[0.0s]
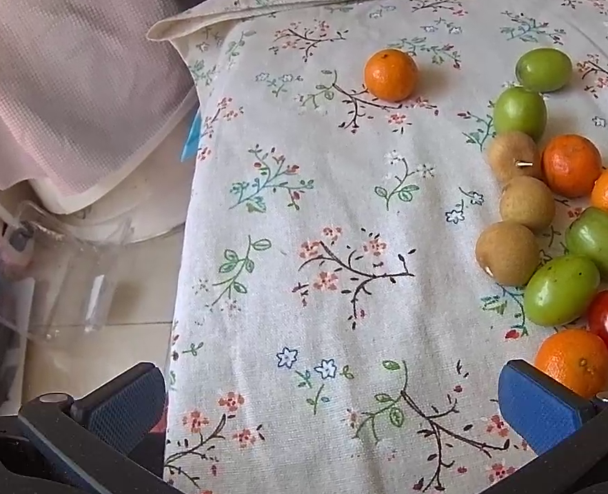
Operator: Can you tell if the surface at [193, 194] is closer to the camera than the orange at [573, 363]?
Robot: No.
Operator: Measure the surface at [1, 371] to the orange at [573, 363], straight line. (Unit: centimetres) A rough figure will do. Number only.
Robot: 72
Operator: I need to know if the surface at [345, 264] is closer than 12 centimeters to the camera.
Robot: No.
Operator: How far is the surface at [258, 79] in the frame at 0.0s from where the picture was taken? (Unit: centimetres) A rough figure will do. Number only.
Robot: 35
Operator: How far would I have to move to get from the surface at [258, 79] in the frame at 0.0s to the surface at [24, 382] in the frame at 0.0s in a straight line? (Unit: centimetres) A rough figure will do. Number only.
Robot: 56
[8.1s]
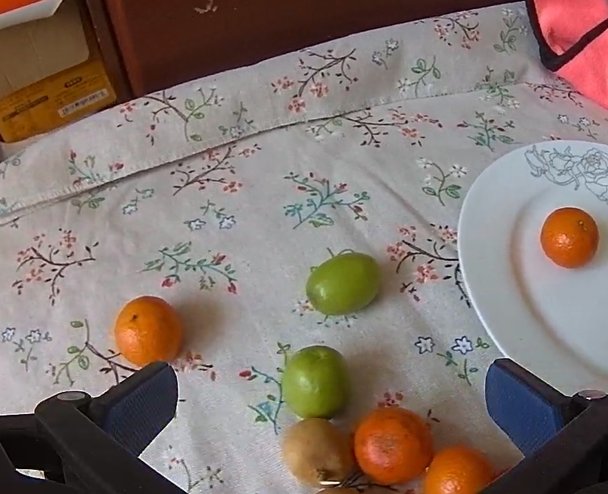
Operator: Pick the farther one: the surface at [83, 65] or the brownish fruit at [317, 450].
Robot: surface at [83, 65]
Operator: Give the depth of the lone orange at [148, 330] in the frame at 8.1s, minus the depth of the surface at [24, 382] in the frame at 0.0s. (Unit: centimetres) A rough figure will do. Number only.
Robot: -41
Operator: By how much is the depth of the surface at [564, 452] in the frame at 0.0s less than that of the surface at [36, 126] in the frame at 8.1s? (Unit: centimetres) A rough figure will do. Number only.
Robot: 40
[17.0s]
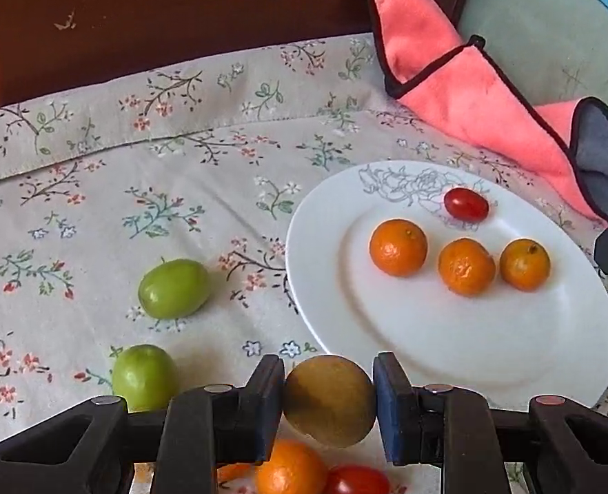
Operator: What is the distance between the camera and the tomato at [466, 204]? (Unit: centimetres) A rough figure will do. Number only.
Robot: 33
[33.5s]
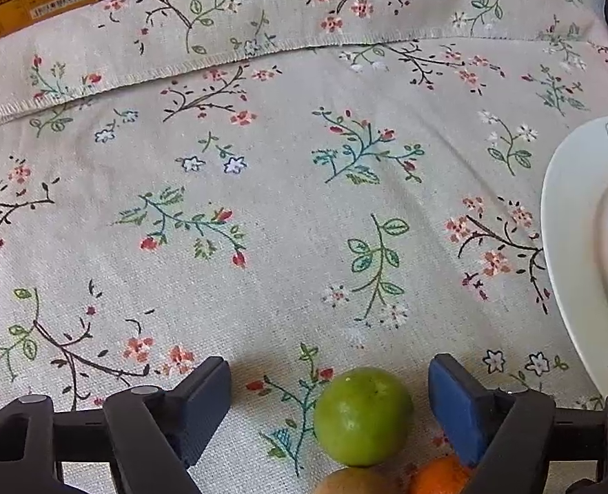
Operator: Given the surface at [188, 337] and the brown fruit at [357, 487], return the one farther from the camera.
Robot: surface at [188, 337]
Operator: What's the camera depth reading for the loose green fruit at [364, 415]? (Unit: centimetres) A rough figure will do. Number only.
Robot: 14
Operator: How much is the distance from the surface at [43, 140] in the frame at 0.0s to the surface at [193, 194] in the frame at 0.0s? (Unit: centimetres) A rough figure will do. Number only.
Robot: 33
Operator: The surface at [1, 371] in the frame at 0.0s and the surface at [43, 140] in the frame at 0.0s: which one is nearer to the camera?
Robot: surface at [43, 140] in the frame at 0.0s
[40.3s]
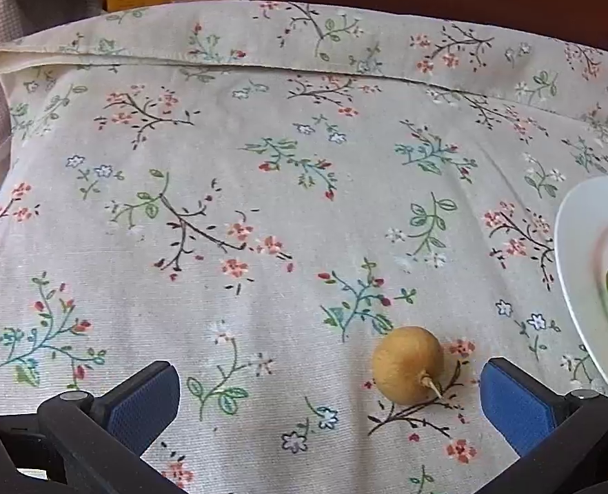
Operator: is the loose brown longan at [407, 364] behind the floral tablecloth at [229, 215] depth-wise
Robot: No.
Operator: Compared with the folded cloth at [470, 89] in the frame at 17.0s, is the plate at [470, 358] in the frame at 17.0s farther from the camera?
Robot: No.
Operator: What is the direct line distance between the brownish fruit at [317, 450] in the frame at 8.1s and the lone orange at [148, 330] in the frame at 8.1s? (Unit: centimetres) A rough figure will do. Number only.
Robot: 10
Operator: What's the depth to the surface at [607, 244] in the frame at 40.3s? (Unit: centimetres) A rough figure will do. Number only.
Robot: 26
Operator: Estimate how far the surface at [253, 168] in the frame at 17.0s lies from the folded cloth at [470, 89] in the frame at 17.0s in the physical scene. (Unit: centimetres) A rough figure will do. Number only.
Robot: 22
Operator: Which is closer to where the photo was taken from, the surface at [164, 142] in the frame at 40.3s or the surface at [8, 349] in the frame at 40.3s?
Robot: surface at [8, 349] in the frame at 40.3s
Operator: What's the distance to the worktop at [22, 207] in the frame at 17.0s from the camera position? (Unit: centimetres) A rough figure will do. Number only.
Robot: 29
